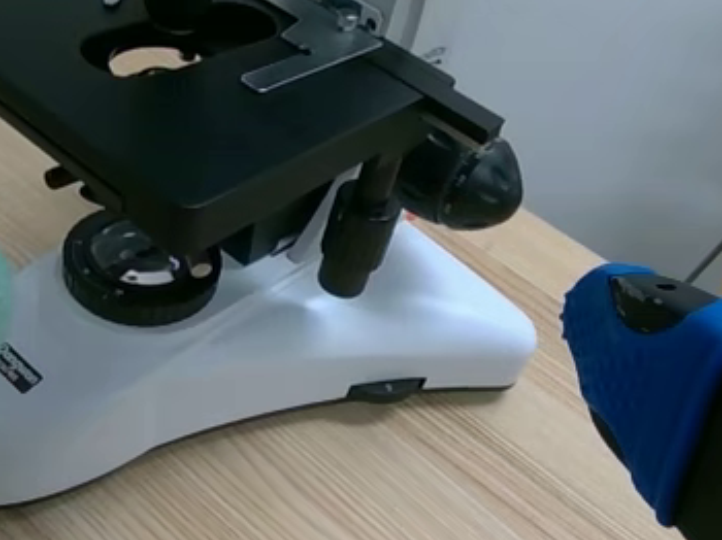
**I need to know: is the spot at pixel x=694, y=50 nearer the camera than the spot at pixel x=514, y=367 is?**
No

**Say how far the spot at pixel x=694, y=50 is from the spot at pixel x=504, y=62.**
29.9 cm

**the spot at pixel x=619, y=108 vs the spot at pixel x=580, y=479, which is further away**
The spot at pixel x=619, y=108

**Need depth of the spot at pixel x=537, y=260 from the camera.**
55.9 cm

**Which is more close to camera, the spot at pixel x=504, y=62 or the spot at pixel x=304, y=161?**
The spot at pixel x=304, y=161

